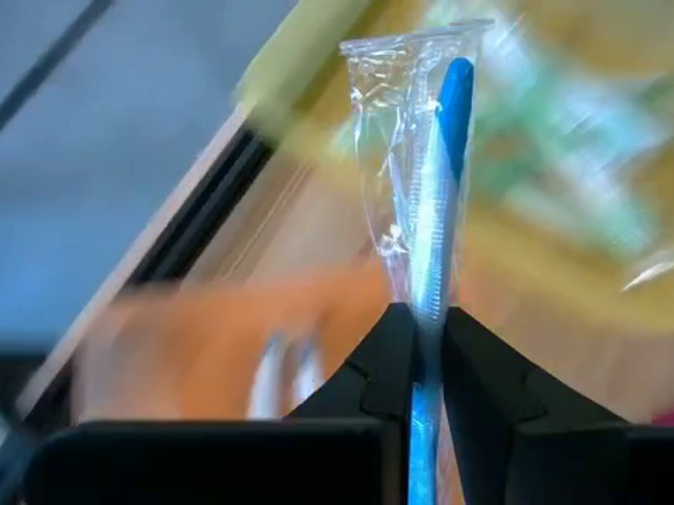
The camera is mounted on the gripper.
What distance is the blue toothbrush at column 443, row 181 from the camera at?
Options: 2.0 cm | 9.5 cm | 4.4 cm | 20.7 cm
9.5 cm
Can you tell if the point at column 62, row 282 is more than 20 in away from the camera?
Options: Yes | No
Yes
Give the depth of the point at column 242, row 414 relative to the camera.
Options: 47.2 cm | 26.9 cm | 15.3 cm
26.9 cm
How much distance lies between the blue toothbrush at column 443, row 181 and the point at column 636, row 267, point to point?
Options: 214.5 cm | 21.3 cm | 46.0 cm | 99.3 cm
21.3 cm
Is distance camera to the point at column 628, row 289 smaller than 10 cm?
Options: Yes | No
No
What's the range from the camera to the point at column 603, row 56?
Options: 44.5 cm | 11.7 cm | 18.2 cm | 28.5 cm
28.5 cm
